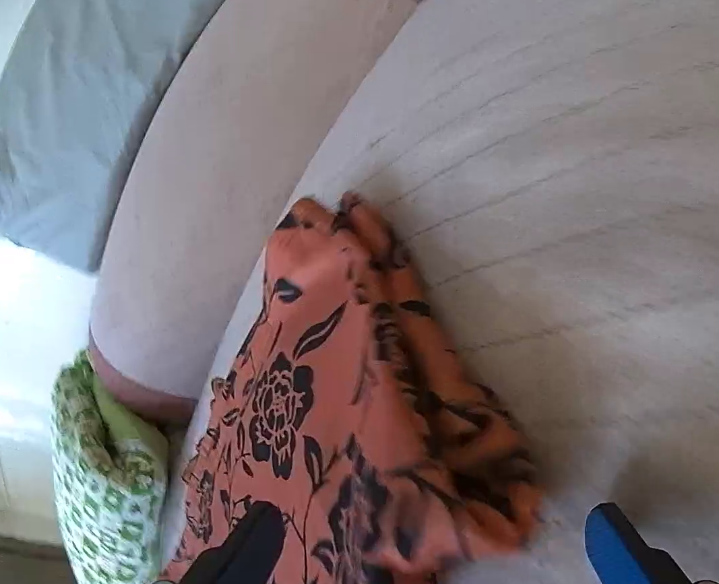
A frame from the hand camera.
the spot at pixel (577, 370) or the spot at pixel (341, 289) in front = The spot at pixel (577, 370)
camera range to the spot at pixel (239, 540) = 8.4 cm
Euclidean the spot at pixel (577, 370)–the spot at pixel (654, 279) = 4.2 cm
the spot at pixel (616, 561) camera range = 6.8 cm
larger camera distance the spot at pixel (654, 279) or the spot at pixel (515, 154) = The spot at pixel (515, 154)
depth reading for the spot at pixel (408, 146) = 27.3 cm
